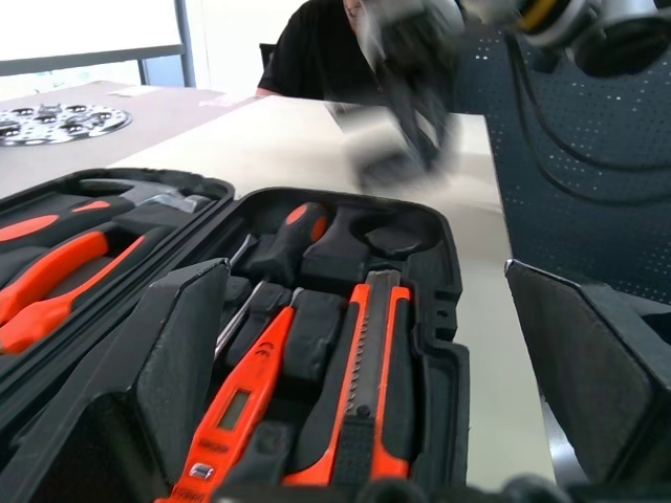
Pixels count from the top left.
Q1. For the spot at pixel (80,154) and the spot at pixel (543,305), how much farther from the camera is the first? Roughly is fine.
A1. about 36 cm

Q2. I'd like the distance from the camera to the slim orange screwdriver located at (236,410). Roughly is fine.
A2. about 15 cm

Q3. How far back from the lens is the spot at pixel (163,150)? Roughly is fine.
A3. about 46 cm

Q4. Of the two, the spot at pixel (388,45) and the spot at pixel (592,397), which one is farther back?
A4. the spot at pixel (388,45)

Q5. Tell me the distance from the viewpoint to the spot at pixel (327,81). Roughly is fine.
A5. about 96 cm

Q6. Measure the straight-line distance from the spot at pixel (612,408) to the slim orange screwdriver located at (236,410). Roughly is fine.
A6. about 12 cm

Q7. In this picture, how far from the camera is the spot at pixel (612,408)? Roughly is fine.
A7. about 7 cm

